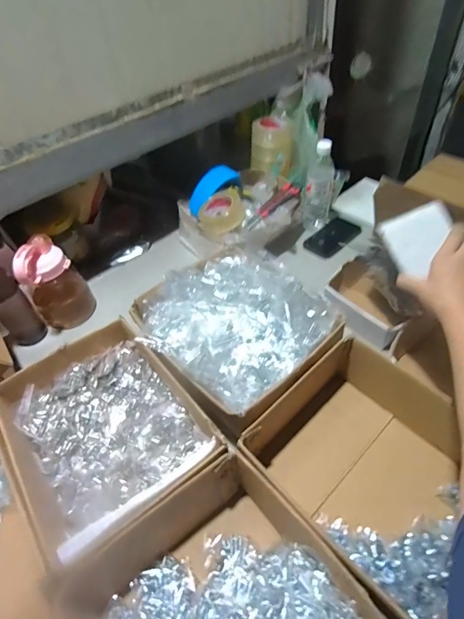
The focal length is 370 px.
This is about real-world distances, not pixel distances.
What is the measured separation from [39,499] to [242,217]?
2.245 ft

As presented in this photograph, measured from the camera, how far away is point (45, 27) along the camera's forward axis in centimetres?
60.2

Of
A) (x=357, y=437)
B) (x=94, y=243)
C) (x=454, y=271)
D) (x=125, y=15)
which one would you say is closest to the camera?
(x=454, y=271)

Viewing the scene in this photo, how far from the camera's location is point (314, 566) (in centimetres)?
44.5

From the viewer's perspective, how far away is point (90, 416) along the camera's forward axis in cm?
62.5

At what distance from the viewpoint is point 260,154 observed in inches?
39.33

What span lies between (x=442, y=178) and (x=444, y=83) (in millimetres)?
1125

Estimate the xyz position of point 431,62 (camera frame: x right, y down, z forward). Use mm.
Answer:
(958, -1184, 1758)

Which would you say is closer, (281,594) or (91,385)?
(281,594)

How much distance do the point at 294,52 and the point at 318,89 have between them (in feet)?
0.411

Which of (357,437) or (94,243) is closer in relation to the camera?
(357,437)

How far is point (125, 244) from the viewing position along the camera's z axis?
101.6 centimetres

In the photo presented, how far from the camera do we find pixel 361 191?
1.212m

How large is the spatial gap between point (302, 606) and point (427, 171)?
1.063 meters

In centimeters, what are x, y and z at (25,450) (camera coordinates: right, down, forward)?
(-32.8, 22.3, 58.1)

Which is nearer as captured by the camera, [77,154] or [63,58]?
[63,58]

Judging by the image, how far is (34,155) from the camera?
666 millimetres

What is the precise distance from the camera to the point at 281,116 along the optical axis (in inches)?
39.81

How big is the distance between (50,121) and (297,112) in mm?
672

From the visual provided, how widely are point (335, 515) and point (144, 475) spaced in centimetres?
29.2

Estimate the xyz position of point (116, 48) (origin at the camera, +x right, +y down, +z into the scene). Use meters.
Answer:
(-0.226, -0.510, 0.716)

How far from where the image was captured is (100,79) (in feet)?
2.371

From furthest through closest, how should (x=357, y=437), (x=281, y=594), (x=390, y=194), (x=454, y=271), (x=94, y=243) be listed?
(x=94, y=243)
(x=390, y=194)
(x=357, y=437)
(x=454, y=271)
(x=281, y=594)
